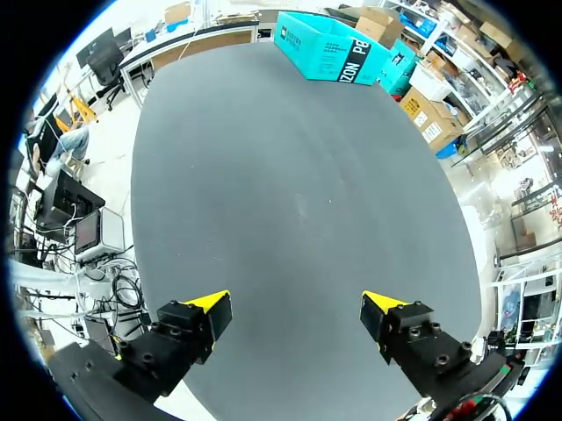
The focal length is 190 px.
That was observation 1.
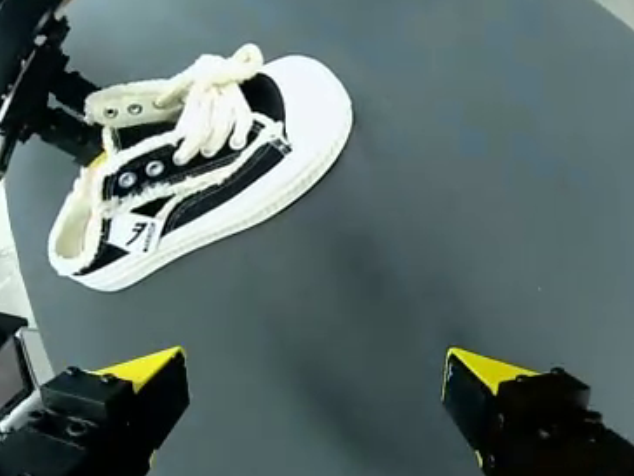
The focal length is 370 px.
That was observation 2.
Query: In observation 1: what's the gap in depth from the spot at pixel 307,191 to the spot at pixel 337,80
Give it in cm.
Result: approx. 10.9 cm
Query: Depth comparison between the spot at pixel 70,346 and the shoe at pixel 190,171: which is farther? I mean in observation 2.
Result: the spot at pixel 70,346
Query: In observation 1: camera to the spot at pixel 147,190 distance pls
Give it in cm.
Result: approx. 23.0 cm
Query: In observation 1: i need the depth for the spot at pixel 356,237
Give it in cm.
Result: approx. 26.7 cm
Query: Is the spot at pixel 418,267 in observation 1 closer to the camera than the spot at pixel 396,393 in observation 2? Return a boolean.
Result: false
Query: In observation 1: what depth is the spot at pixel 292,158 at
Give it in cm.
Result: approx. 28.7 cm
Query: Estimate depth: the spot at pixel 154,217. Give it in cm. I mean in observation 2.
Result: approx. 21.9 cm
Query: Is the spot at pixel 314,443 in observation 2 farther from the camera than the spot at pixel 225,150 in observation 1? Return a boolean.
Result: false
